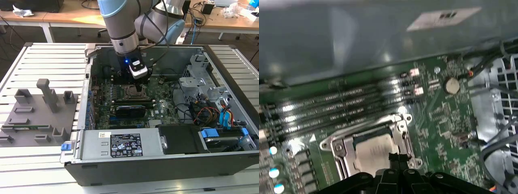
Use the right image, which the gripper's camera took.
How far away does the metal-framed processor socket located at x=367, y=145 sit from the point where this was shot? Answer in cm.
16.7 cm
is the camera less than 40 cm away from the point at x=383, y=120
yes
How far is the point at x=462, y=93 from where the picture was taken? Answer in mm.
215 mm
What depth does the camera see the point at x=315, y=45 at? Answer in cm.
7.4 cm
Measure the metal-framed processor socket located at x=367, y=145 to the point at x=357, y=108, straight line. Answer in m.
0.040 m
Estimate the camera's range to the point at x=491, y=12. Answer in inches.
3.1 in
